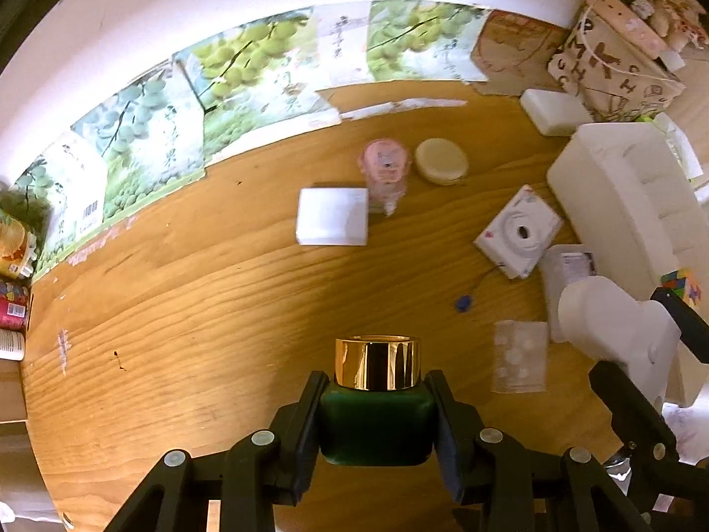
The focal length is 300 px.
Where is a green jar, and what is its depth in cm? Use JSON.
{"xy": [377, 411], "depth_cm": 8.8}
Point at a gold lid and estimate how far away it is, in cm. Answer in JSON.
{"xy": [369, 362], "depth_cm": 9.4}
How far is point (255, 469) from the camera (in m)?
0.063
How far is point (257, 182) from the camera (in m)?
0.261
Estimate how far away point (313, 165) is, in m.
0.268
